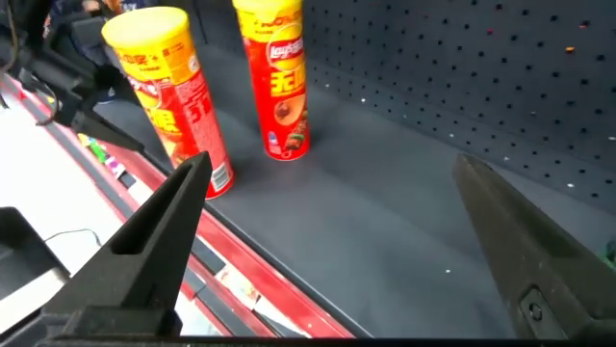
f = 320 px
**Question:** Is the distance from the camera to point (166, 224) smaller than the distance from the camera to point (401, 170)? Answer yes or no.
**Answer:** Yes.

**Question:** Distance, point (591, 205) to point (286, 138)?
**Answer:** 37.4 cm.

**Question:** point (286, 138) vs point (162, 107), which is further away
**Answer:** Point (286, 138).

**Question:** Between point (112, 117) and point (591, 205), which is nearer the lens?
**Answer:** Point (591, 205).

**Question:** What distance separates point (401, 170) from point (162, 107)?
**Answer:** 29.7 cm.

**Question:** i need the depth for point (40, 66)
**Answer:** 35.7 cm.

